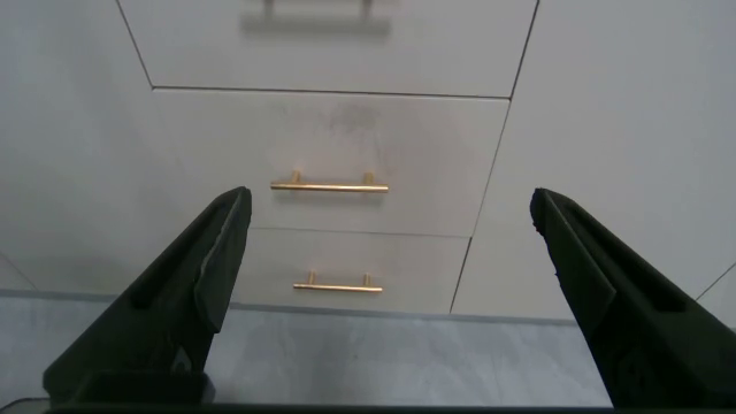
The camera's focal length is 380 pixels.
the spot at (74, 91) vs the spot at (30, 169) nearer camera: spot at (74, 91)
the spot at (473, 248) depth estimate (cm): 59
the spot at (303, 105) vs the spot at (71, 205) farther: spot at (71, 205)
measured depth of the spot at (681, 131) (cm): 43
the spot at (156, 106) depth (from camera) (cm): 43
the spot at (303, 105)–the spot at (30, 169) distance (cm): 41
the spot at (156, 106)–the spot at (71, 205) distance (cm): 27
